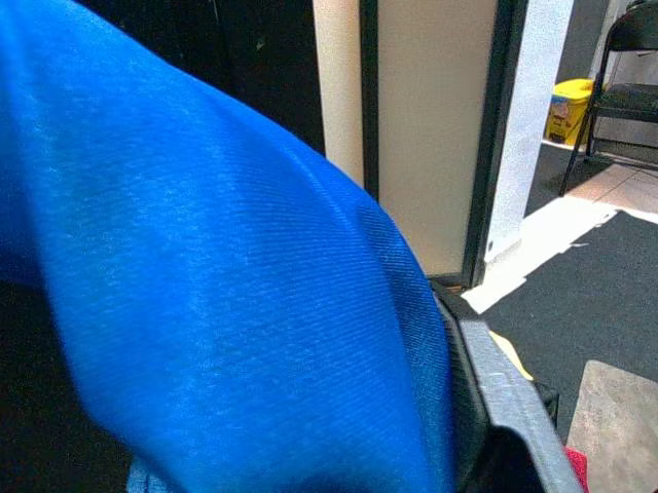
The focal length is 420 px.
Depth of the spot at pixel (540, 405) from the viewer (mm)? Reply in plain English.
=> Looking through the camera, the spot at pixel (540, 405) is about 66 mm away.
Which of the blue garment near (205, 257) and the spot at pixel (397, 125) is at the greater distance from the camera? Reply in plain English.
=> Given the blue garment near (205, 257) and the spot at pixel (397, 125), the farther one from the lens is the spot at pixel (397, 125).
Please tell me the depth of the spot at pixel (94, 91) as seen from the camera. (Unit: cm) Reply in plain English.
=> The estimated depth of the spot at pixel (94, 91) from the camera is 6 cm.
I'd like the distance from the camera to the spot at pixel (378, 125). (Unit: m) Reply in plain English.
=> Looking through the camera, the spot at pixel (378, 125) is about 0.89 m away.
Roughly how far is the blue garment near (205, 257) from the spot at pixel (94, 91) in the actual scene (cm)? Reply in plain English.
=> A straight line from the blue garment near (205, 257) to the spot at pixel (94, 91) would be 3 cm long.
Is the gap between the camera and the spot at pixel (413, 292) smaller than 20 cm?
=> yep
